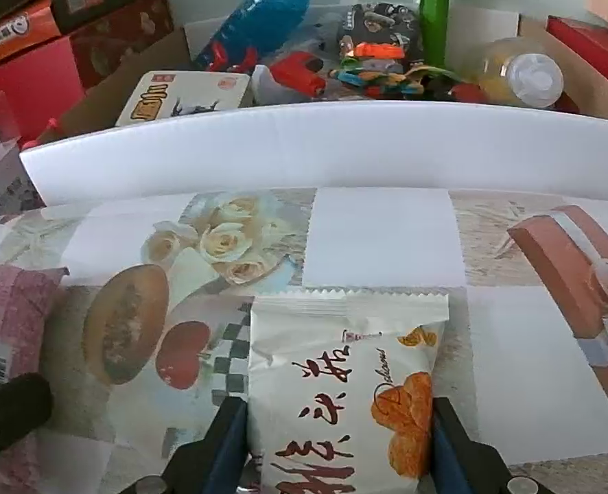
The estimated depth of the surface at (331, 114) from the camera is 20.5 centimetres.
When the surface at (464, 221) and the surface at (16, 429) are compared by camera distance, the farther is the surface at (464, 221).
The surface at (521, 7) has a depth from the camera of 39.0 centimetres.
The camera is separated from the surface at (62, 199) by 25.6 centimetres.
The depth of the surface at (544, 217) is 16.8 centimetres.
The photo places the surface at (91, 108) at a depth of 32.0 centimetres.
